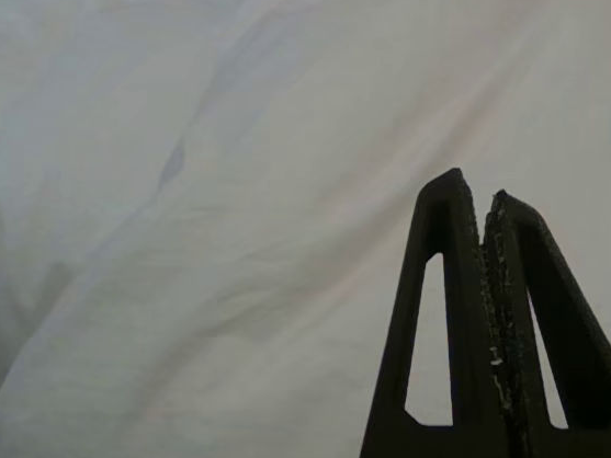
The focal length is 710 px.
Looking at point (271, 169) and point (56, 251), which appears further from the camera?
point (56, 251)

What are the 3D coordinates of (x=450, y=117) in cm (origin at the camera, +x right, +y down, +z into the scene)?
(8.4, -6.3, 39.6)

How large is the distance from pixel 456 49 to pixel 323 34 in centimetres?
8.4

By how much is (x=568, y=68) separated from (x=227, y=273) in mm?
248

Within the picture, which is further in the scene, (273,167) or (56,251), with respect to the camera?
(56,251)

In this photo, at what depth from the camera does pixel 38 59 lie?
603mm

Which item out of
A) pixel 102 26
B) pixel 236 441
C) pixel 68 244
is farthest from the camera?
pixel 102 26

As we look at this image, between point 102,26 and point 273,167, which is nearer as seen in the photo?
point 273,167

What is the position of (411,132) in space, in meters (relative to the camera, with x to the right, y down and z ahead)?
(0.061, -0.054, 0.390)

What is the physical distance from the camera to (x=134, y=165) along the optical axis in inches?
19.50

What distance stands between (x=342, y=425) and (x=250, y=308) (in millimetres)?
77

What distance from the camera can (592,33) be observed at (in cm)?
45.0

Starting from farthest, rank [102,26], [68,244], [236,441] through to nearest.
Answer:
[102,26]
[68,244]
[236,441]

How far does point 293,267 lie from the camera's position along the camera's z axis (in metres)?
0.368

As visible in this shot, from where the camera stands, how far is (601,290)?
1.123 ft

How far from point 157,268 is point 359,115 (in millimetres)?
131

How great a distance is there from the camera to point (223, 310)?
0.367 metres

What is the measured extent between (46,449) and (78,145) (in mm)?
216

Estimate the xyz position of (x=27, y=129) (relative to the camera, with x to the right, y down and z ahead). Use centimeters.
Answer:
(-19.1, -7.0, 54.1)

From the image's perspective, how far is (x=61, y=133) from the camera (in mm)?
533

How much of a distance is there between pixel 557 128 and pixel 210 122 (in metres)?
0.199

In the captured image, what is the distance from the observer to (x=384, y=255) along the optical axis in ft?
1.222

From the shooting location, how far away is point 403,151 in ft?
1.269
